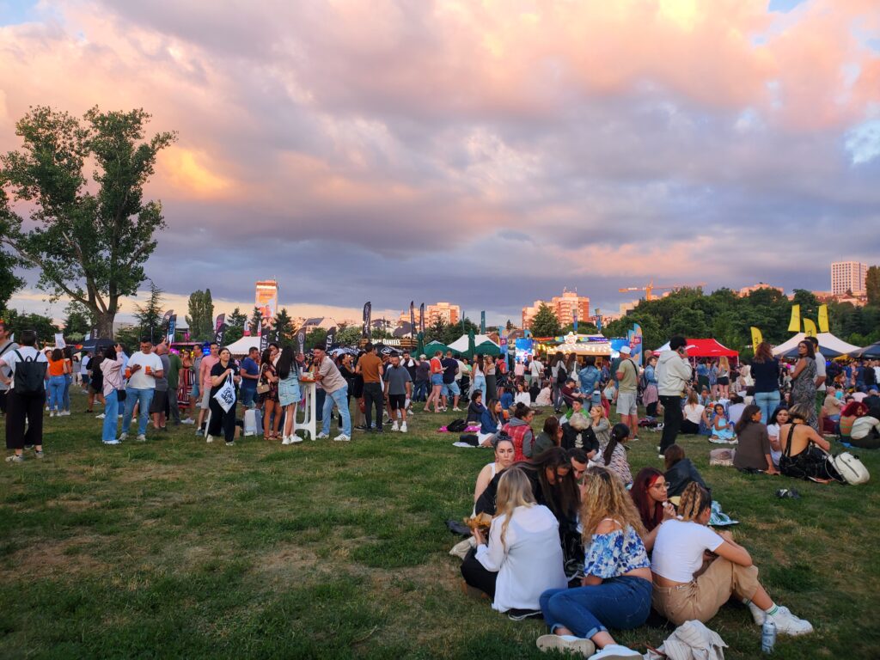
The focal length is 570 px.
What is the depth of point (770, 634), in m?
3.440
